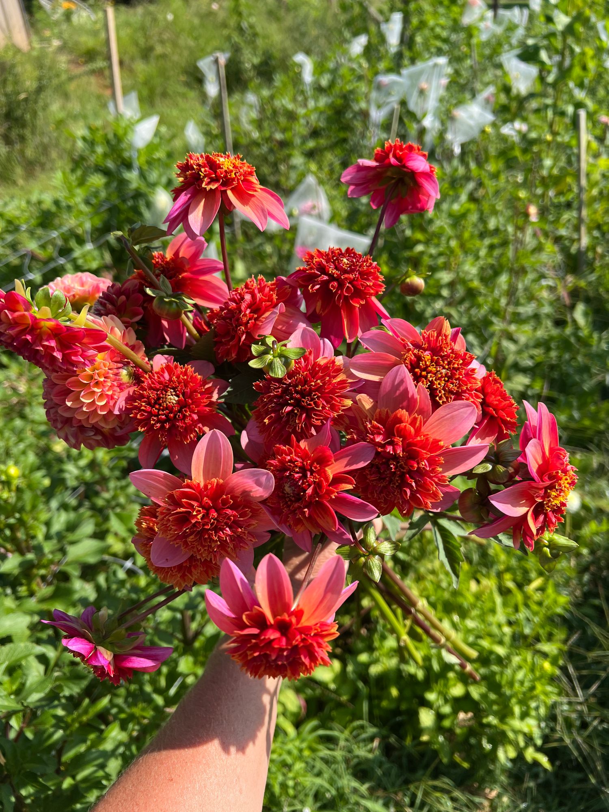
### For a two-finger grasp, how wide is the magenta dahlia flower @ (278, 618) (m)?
about 0.081 m

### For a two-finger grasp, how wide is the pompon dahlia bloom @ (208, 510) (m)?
about 0.092 m

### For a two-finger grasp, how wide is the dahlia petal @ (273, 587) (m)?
about 0.023 m

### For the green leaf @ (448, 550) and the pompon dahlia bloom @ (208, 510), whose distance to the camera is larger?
the green leaf

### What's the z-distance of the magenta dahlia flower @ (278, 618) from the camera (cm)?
about 45.5 cm

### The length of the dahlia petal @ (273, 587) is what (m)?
about 0.041 m

